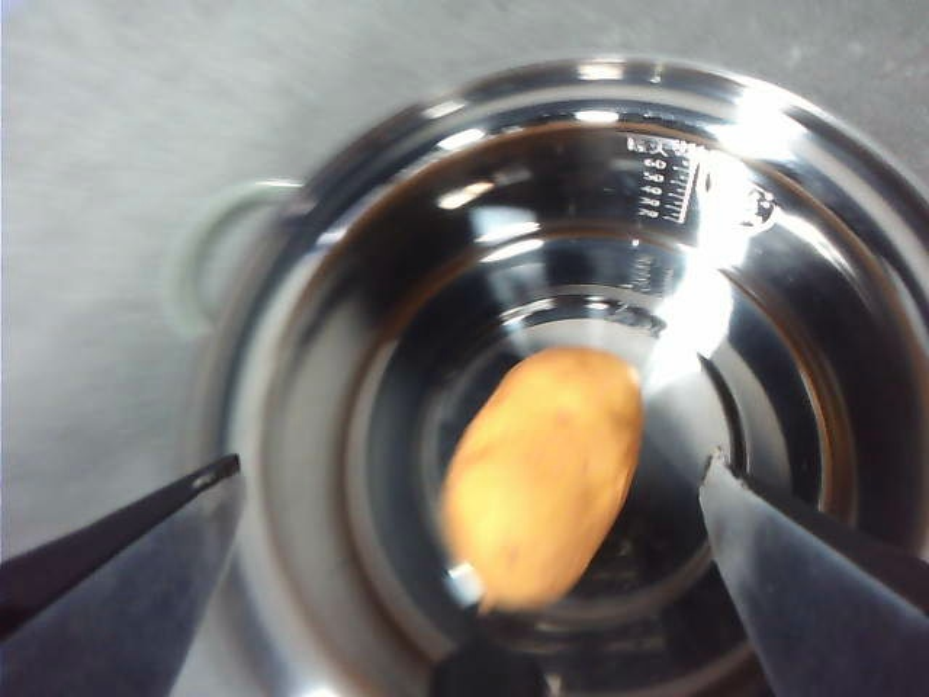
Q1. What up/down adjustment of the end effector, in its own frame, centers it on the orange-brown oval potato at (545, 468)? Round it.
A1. The TCP, moving up or down in the gripper frame to center on the orange-brown oval potato at (545, 468), needs to go 0.04 meters down.

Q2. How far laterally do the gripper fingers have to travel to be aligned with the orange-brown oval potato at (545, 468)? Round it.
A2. The horizontal offset in the image from the tool tip to the orange-brown oval potato at (545, 468) is 0.02 meters right.

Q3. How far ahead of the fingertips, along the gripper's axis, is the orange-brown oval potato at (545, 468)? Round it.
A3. Along where the gripper points, the separation between its tips and the orange-brown oval potato at (545, 468) is 0.06 meters.

